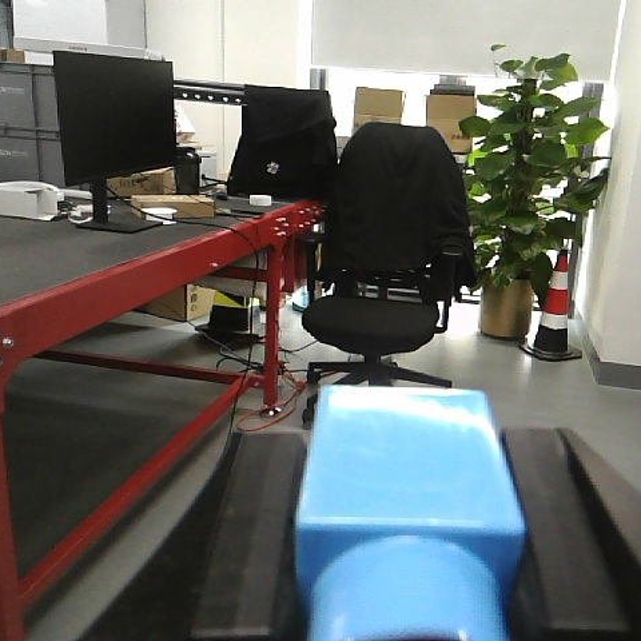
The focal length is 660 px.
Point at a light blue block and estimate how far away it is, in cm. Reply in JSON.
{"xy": [411, 530], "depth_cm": 8.0}
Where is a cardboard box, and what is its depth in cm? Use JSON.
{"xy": [375, 106], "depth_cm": 309.5}
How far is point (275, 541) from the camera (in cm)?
8.2
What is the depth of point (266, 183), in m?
2.566
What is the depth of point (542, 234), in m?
3.033
